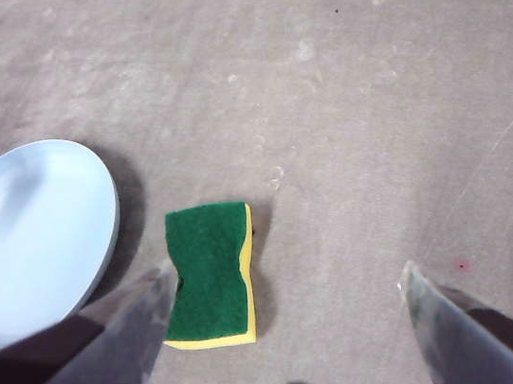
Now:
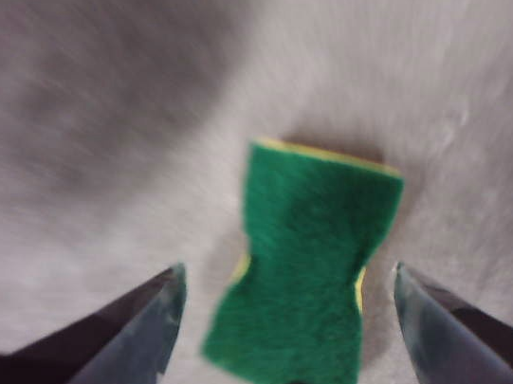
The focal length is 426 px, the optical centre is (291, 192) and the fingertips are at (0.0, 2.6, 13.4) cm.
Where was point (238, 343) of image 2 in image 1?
[177, 318]
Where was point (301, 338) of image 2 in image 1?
[210, 299]
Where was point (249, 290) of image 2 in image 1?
[181, 289]
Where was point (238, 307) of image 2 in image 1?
[177, 300]
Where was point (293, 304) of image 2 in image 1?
[203, 285]
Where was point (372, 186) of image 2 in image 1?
[229, 211]
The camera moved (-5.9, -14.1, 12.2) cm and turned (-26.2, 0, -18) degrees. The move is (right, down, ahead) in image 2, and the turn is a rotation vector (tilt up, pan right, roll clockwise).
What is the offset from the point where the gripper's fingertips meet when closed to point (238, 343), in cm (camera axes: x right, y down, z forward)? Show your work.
In image 1: (177, 318)
Lens distortion: small
Without the rotation = (177, 318) rotated by (26.2, 0, 18) degrees = (176, 81)
Shift in y = 81 − 343 = -262 px
Pixels from centre = 81 − 192 = -111 px
Depth = (focal length × move down − pixels from centre × move ahead) ÷ shift = (426 × (-14.1) − (-111) × 12.2) ÷ (-262) = (-6006.6 − (-1354.2)) ÷ (-262) = -4652.4 ÷ (-262) = 17.8 cm
Right of the camera = (x − centre x) × depth ÷ focal length = (238 − 291) × 17.8 ÷ 426 = -2.2 cm
Down from the camera = (y − centre y) × depth ÷ focal length = (343 − 192) × 17.8 ÷ 426 = 6.3 cm
From the fingertips = (right, down, depth) − fingertips = (-2.2, 6.3, 17.8) − (0.0, 2.6, 13.4) = (-2.2, 3.7, 4.4) cm
Is that point where the fingertips would close? no
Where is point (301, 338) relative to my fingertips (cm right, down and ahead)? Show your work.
In image 1: (210, 299)
Lens distortion: small
Without the rotation = (210, 299) rotated by (26.2, 0, 18) degrees = (211, 73)
Shift in y = 73 − 338 = -265 px
Pixels from centre = 73 − 192 = -119 px
Depth = (focal length × move down − pixels from centre × move ahead) ÷ shift = (426 × (-14.1) − (-119) × 12.2) ÷ (-265) = (-6006.6 − (-1451.8)) ÷ (-265) = -4554.8 ÷ (-265) = 17.2 cm
Right of the camera = (x − centre x) × depth ÷ focal length = (301 − 291) × 17.2 ÷ 426 = 0.4 cm
Down from the camera = (y − centre y) × depth ÷ focal length = (338 − 192) × 17.2 ÷ 426 = 5.9 cm
From the fingertips = (right, down, depth) − fingertips = (0.4, 5.9, 17.2) − (0.0, 2.6, 13.4) = (0.4, 3.3, 3.8) cm
Is that point where the fingertips would close? no
